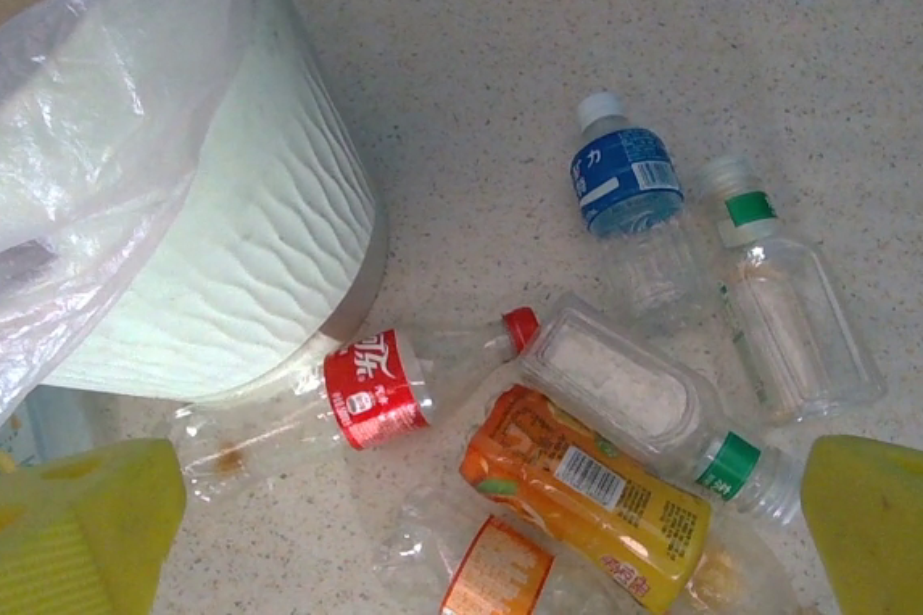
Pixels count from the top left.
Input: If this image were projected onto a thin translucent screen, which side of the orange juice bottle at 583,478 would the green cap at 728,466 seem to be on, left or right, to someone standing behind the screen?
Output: left
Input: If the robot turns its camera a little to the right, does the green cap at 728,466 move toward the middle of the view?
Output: yes
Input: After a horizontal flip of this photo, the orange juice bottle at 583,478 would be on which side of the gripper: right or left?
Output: left
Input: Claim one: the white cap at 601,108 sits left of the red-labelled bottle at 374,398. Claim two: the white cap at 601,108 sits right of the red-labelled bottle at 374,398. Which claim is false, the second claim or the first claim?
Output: the first claim
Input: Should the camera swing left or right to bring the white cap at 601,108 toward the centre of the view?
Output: right
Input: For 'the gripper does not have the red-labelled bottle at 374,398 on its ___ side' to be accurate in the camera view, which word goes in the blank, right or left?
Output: right
